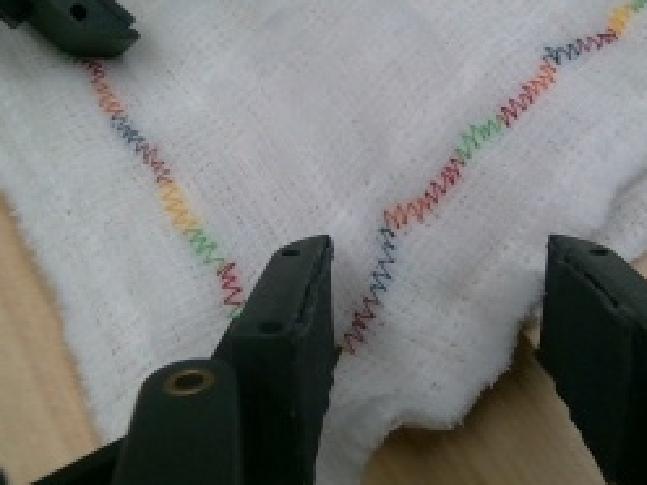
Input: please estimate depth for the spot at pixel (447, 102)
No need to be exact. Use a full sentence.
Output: The camera sees the spot at pixel (447, 102) at a depth of 0.13 metres.
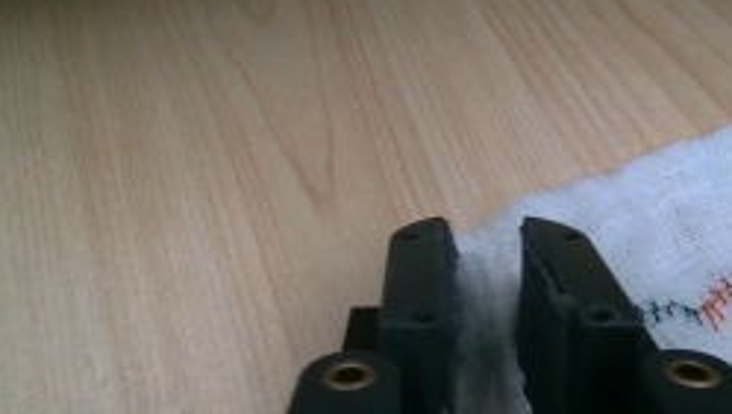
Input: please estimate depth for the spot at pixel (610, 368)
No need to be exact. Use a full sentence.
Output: The camera sees the spot at pixel (610, 368) at a depth of 0.07 metres.
